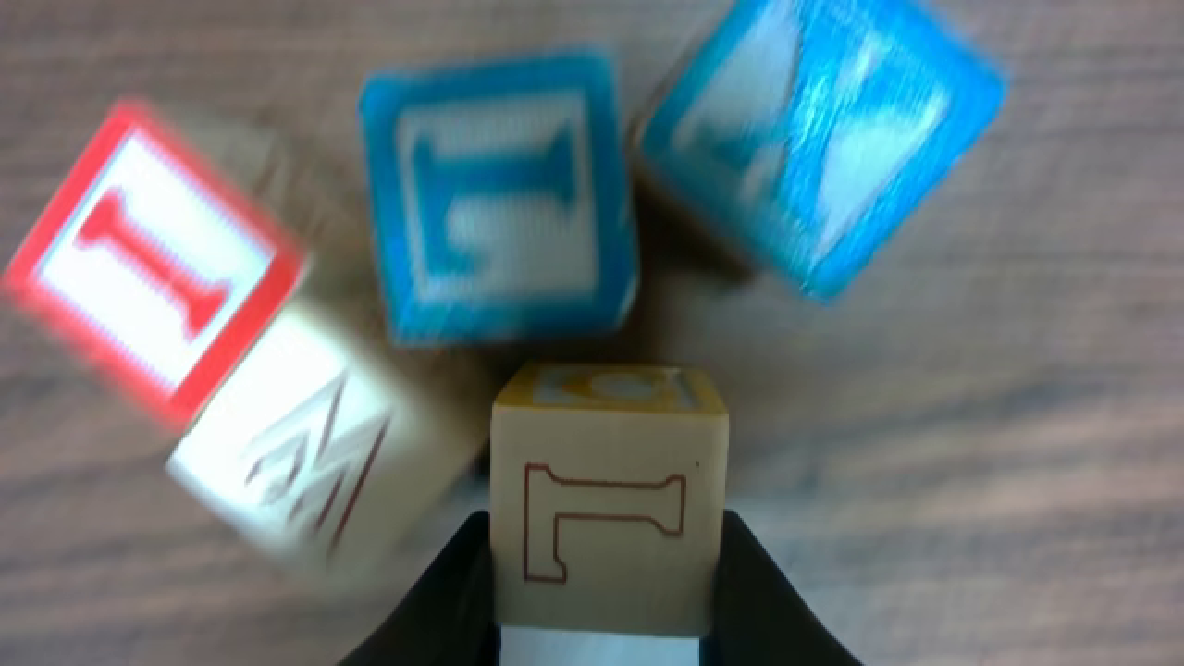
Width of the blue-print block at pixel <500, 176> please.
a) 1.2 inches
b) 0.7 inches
a
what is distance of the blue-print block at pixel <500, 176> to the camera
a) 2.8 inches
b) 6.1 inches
a
